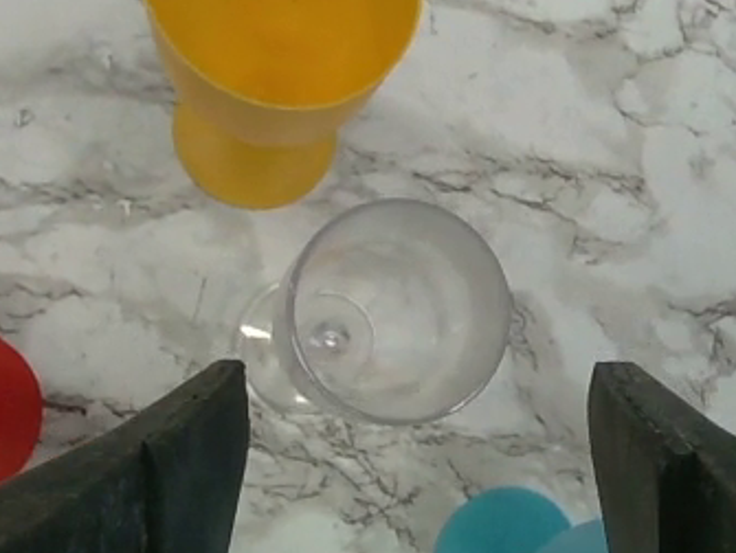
Prompt: whether the spot at pixel 693,479 is farther from the viewer than the spot at pixel 679,27
Answer yes or no.
Response: No.

Prompt: From this vantage point, how far off is the spot at pixel 427,479? Report lengths in millimeters.
Response: 410mm.

Prompt: Tell me which of the spot at pixel 27,123 and the spot at pixel 686,470 sits nearer to the lens.
Response: The spot at pixel 686,470.

Prompt: which is nearer, the spot at pixel 220,479 or the spot at pixel 400,387
Response: The spot at pixel 220,479.

Prompt: distance the spot at pixel 400,387 and the spot at pixel 27,123
Report lengths in millimeters.
Response: 267mm.

